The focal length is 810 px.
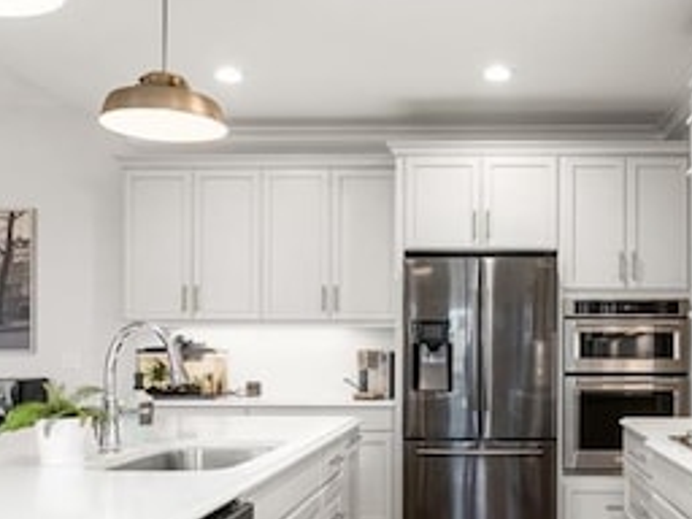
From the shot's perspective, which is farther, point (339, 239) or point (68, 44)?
point (339, 239)

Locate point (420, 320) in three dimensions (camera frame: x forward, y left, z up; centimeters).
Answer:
(480, -46, -37)

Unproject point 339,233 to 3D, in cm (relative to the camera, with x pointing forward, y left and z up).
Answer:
(544, 1, 15)

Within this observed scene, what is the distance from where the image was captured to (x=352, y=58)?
14.7 ft

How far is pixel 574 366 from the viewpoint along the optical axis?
15.4 feet

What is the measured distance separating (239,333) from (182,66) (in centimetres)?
191

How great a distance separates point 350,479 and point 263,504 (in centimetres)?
145

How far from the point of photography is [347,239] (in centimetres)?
543

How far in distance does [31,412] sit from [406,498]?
9.19ft

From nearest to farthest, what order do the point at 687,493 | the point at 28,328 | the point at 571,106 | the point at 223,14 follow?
the point at 687,493
the point at 223,14
the point at 571,106
the point at 28,328

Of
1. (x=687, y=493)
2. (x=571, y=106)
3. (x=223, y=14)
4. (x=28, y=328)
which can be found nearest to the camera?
(x=687, y=493)

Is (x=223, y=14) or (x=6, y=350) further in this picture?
(x=6, y=350)

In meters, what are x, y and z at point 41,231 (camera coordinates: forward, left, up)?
(6.07, 2.05, 0.16)

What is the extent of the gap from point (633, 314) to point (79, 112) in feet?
13.3

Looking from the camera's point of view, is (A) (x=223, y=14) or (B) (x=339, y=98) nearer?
(A) (x=223, y=14)

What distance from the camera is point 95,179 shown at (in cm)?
606

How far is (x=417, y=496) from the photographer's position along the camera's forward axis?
467cm

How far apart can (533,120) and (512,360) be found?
1.70m

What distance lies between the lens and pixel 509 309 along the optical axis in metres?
4.71

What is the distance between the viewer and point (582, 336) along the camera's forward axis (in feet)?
15.4

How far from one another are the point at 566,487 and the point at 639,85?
241 cm

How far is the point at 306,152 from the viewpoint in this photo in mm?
5832

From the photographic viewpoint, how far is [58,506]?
171 centimetres
